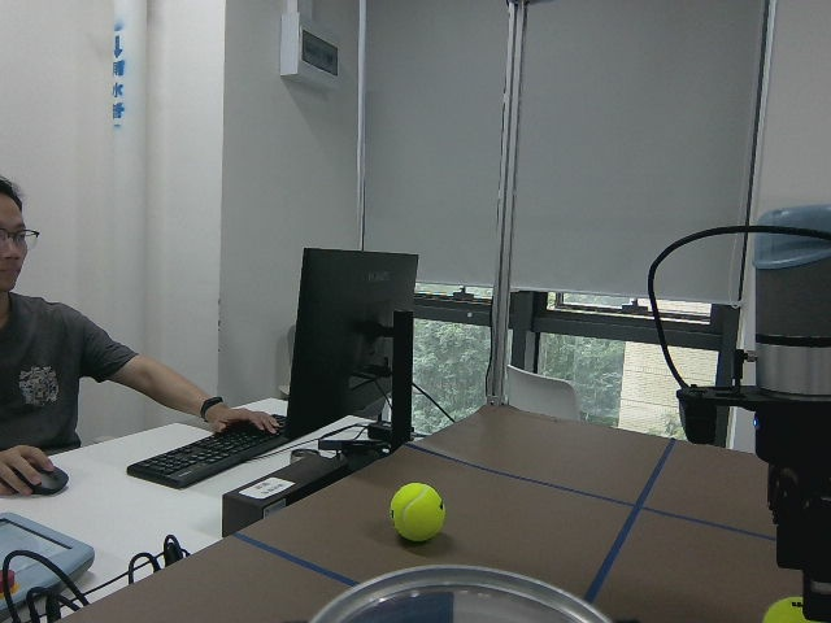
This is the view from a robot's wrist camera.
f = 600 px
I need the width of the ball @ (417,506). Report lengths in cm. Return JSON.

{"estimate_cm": 6.5}

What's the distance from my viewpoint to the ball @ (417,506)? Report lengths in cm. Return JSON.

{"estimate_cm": 71.6}

